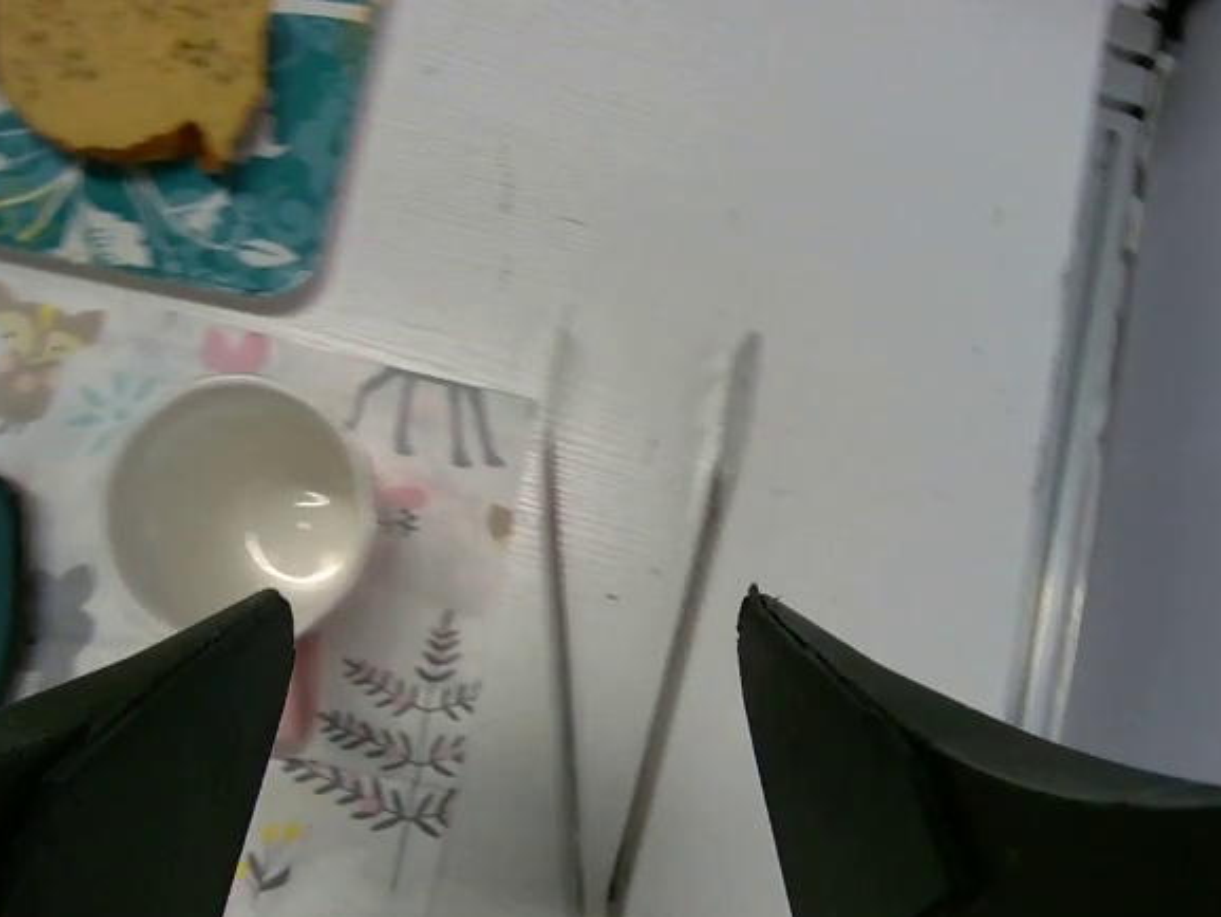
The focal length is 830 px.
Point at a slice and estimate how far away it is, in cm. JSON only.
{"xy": [119, 79], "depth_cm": 33.7}
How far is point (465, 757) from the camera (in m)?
0.355
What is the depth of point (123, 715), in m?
0.091
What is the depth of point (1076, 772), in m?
0.073
